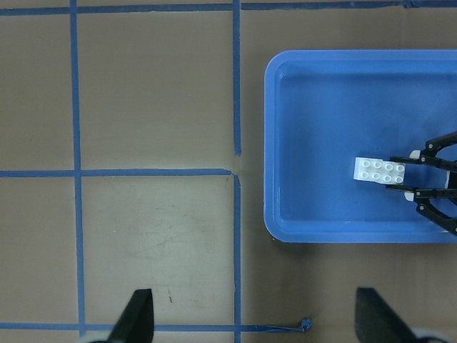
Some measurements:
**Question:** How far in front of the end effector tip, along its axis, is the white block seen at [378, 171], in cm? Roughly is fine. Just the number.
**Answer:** 31

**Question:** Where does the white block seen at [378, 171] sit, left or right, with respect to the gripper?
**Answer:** right

